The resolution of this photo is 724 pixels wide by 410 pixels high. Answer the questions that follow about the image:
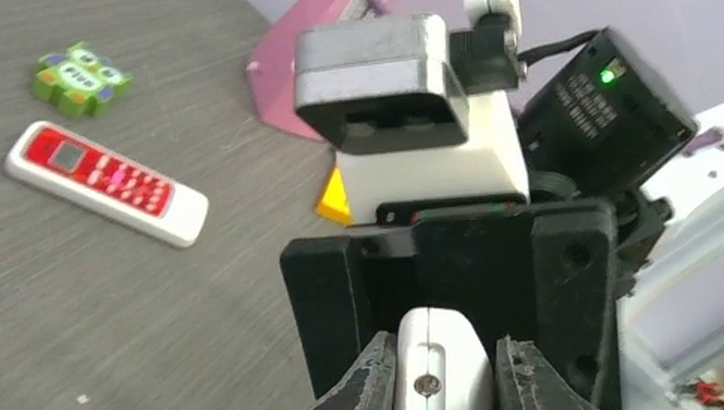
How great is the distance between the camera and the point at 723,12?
65.9 cm

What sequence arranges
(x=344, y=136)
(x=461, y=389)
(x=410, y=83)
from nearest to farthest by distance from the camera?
1. (x=461, y=389)
2. (x=410, y=83)
3. (x=344, y=136)

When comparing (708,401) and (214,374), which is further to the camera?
(708,401)

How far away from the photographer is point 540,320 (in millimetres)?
178

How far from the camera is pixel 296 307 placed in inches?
7.94

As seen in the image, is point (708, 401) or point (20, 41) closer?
point (20, 41)

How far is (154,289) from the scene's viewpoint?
0.494 m

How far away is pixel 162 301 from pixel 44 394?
10.5 centimetres

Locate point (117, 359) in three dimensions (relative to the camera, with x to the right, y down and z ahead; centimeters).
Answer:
(-15.6, 10.2, 44.2)

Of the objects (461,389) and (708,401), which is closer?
(461,389)

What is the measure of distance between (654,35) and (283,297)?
0.494 metres

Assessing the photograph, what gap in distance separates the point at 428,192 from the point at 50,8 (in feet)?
1.801

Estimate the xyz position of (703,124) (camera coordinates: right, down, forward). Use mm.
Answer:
(191, -46, 342)

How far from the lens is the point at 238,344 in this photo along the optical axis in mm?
499

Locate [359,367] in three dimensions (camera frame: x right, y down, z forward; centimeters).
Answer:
(0.0, 3.0, 12.1)

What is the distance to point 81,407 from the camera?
1.342ft

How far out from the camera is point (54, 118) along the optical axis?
0.555 meters

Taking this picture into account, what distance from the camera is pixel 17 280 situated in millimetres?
445

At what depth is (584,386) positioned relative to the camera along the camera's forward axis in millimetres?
173

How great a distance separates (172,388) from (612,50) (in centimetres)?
35.4

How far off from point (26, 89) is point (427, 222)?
468 mm

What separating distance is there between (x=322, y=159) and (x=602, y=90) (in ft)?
1.625

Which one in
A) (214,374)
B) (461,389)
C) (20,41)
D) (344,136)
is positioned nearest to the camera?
(461,389)
